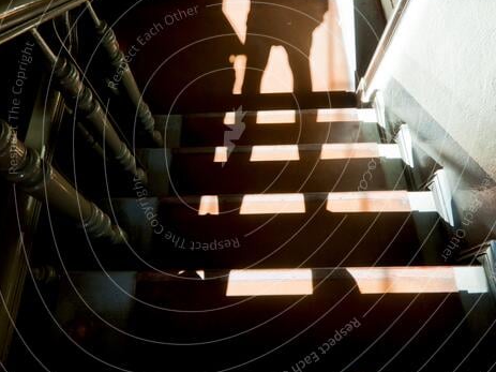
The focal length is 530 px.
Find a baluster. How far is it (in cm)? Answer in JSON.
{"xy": [88, 107], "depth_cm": 105.2}
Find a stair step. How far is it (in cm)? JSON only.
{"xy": [271, 331], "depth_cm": 105.5}
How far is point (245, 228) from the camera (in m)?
1.25
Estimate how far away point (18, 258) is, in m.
0.92
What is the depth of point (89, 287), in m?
1.08
